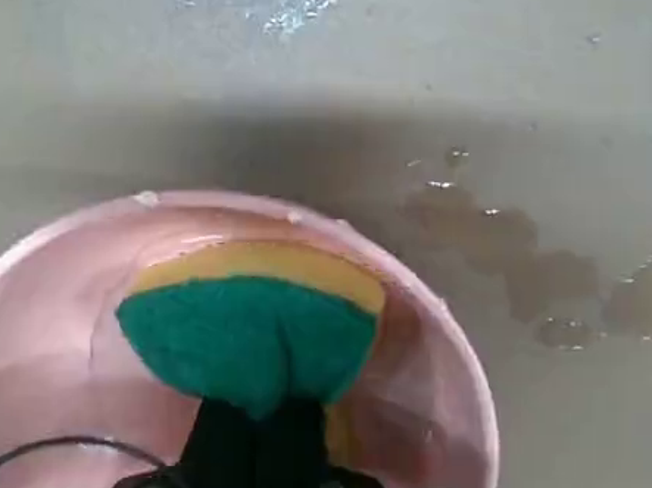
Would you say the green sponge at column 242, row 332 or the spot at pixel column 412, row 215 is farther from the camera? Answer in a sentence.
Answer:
Comparing the spot at pixel column 412, row 215 and the green sponge at column 242, row 332, the more distant object is the spot at pixel column 412, row 215.
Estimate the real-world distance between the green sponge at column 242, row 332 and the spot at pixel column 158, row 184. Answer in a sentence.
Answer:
Measured point to point, the green sponge at column 242, row 332 and the spot at pixel column 158, row 184 are 5.9 centimeters apart.
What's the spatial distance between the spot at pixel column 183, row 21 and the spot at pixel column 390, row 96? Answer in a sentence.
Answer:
The real-world distance between the spot at pixel column 183, row 21 and the spot at pixel column 390, row 96 is approximately 6.2 centimeters.
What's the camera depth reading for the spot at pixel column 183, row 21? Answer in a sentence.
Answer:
By my estimate, the spot at pixel column 183, row 21 is 15.6 centimeters from the camera.
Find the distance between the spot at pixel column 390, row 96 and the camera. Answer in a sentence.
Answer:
The depth of the spot at pixel column 390, row 96 is 16.3 centimeters.
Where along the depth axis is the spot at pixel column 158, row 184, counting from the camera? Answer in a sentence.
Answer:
The distance between the lens and the spot at pixel column 158, row 184 is 16.9 centimeters.
